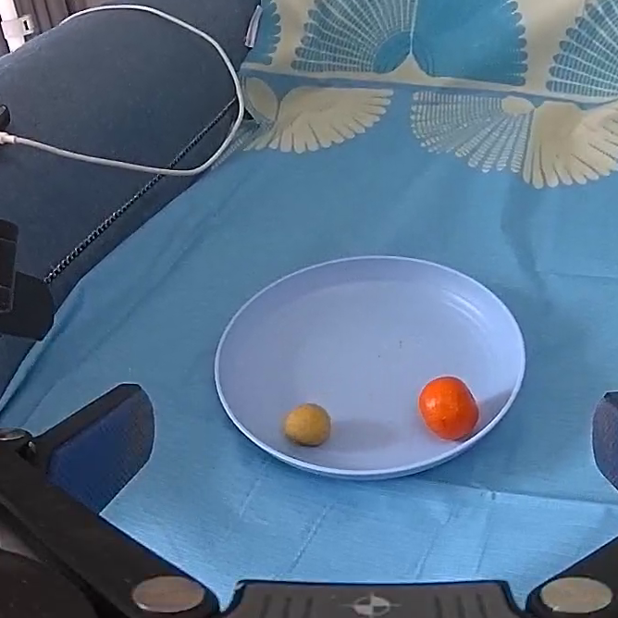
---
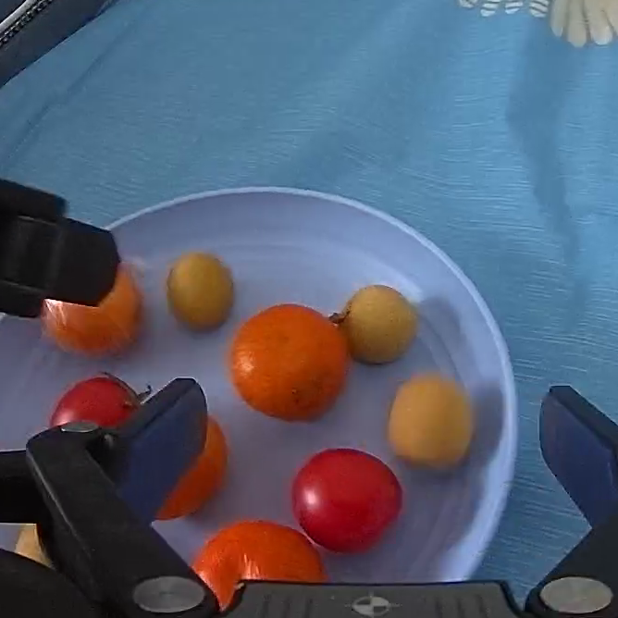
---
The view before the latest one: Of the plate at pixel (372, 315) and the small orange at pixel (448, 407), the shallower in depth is the small orange.
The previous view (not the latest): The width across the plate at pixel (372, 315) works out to 19 cm.
